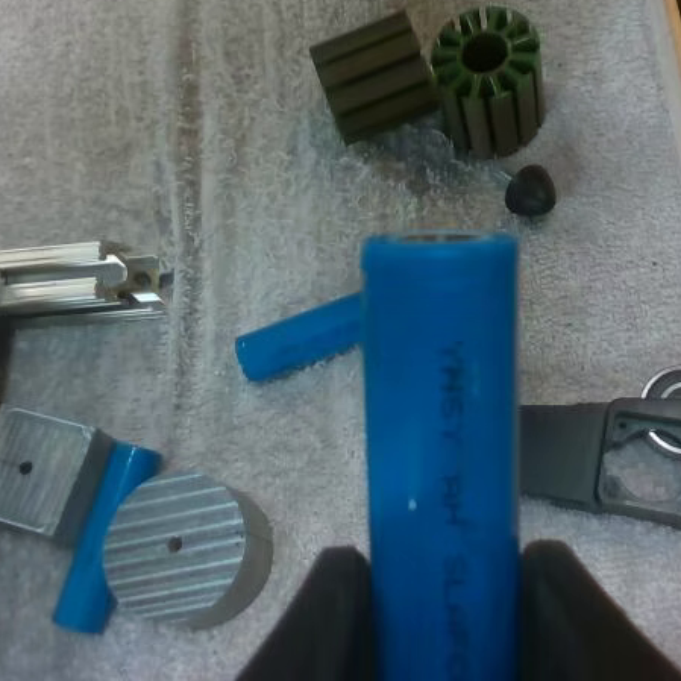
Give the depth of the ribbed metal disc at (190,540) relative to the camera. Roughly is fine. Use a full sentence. Looking through the camera, the ribbed metal disc at (190,540) is about 0.31 meters away.
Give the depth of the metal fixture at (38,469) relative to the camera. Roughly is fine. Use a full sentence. Looking through the camera, the metal fixture at (38,469) is about 0.32 meters away.
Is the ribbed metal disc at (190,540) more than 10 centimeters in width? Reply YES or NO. NO
